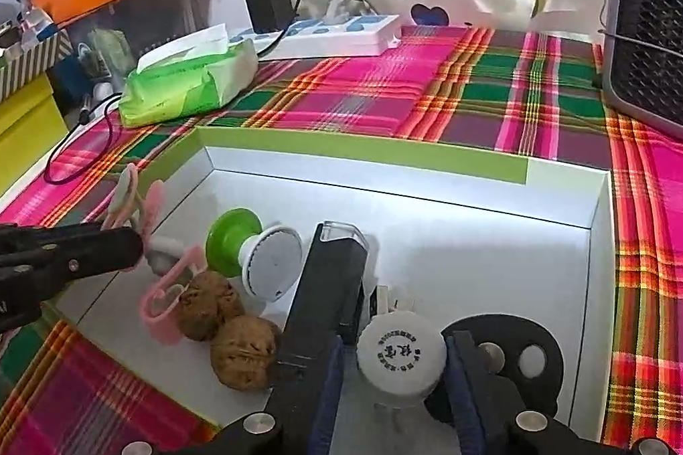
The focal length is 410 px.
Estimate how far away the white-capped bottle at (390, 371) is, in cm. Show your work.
True size ≈ 2.4 cm
Edges: (356, 360), (434, 387)
Size in the image = √((434 − 356)² + (387 − 360)²) = 83 px
Distance = focal length × true size ÷ size in the image = 410 × 2.4 ÷ 83 = 11.9 cm
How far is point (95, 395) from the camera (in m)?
0.149
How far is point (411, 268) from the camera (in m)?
0.184
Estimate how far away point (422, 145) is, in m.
0.192
